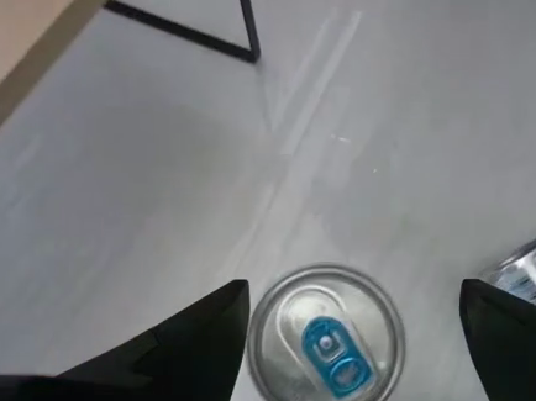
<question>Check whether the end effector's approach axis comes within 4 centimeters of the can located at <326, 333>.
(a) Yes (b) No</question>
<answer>(a) Yes</answer>
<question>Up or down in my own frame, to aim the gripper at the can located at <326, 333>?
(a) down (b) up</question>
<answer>(a) down</answer>
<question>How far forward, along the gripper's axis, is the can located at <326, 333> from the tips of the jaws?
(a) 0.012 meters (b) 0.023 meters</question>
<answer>(a) 0.012 meters</answer>
